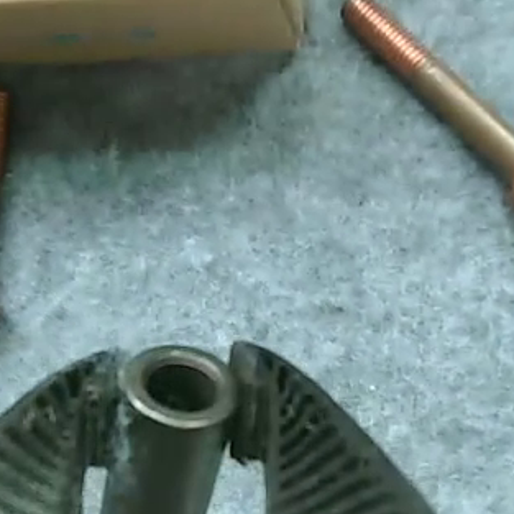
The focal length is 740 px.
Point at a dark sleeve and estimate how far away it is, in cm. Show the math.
Pixel: (163, 478)
Endpoints: (110, 451), (221, 464)
Apparent size = √((221 − 110)² + (464 − 451)²) = 112 px
Physical size ≈ 1.7 cm
Depth = focal length × physical size ÷ apparent size = 740 × 1.7 ÷ 112 = 11.2 cm
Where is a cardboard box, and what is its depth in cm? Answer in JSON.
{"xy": [5, 15], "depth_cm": 17.9}
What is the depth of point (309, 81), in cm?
20.5
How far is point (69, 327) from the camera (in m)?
0.221
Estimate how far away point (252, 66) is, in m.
0.209
